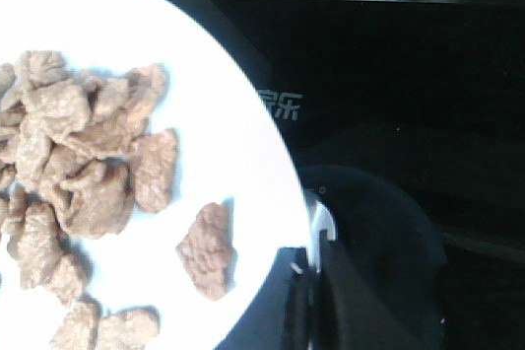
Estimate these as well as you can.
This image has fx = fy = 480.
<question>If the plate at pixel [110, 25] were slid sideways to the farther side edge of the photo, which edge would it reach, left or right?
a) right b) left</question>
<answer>a) right</answer>
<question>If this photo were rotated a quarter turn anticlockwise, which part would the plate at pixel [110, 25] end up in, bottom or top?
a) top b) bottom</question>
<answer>b) bottom</answer>
